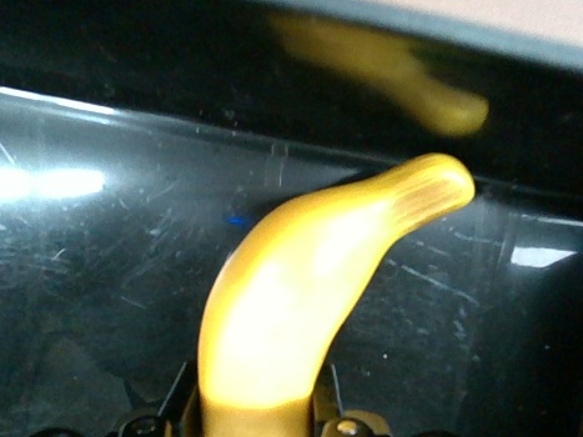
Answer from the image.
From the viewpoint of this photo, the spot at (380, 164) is 17.0 cm away.
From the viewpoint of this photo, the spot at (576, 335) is 18.0 cm away.
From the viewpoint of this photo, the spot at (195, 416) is 13.7 cm away.
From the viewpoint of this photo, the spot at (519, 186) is 17.5 cm away.
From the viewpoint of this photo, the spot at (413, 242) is 17.4 cm away.
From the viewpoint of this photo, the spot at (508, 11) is 17.1 cm away.
